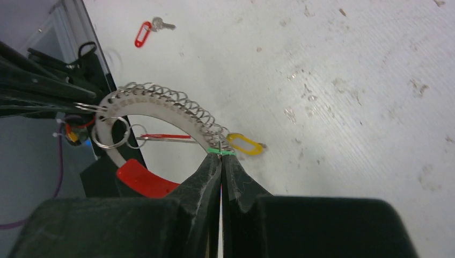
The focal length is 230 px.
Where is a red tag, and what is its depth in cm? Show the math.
Pixel: (146, 28)
Edge pixels: (137, 46), (149, 22)
Size in the image = √((149 - 137)² + (46 - 22)²) = 27 px
Real size ≈ 4.7 cm
Depth = focal length · real size / size in the image = 230 · 4.7 / 27 = 40.0 cm
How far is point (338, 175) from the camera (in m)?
0.259
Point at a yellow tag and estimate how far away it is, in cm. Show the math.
Pixel: (241, 142)
Edge pixels: (227, 135), (260, 153)
Size in the image = √((260 - 227)² + (153 - 135)²) = 38 px
Real size ≈ 5.1 cm
Depth = focal length · real size / size in the image = 230 · 5.1 / 38 = 30.9 cm
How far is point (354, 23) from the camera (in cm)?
27.6
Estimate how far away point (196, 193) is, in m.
0.081
